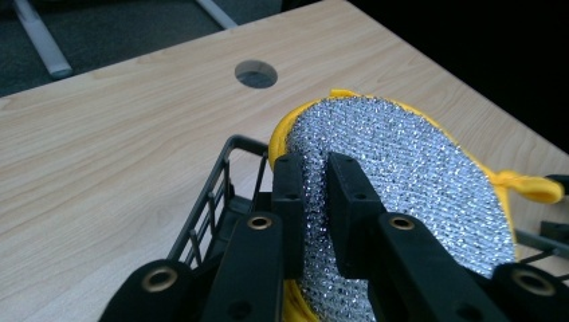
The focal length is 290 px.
I'd like to know the distance between the spot at (x=364, y=154) and the spot at (x=414, y=181). I need it in centimetres. Round it.
Answer:
2
Between the spot at (x=82, y=219) and the yellow-rimmed silver scrubber at (x=408, y=193), how far is it? I need it in centimetres. Round it.
Answer:
22
Estimate how far from the lens the yellow-rimmed silver scrubber at (x=408, y=193) is. I need it in centimetres. Round it.
Answer:
11
Could you work out the distance between the spot at (x=392, y=248) and the spot at (x=479, y=101)? I need it in centimetres. Round it.
Answer:
42
Which of these two is further from the camera: the spot at (x=479, y=101), the spot at (x=82, y=219)?
Answer:
spot at (x=479, y=101)
If I'm looking through this camera, how far away is the spot at (x=392, y=248)? I need it in centimetres. Round it.
Answer:
6
